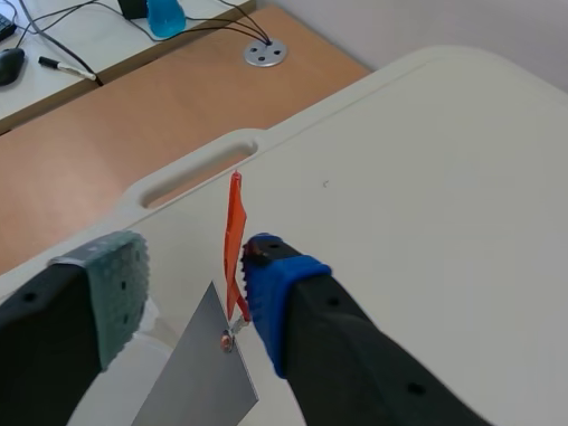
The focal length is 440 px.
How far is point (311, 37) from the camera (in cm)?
76.0
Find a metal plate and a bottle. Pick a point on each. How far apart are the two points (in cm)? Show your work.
Metal plate: pixel (263, 56), depth ~ 75.1 cm
Bottle: pixel (166, 15), depth ~ 78.8 cm
Offset in the image plane ~ 19.7 cm
Depth offset = 78.8 - 75.1 = 3.7 cm
Distance = sqrt(offset in the image plane**2 + depth offset**2) = sqrt(19.7**2 + 3.7**2) = 20.0 cm
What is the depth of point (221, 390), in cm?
13.7
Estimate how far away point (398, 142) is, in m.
0.33
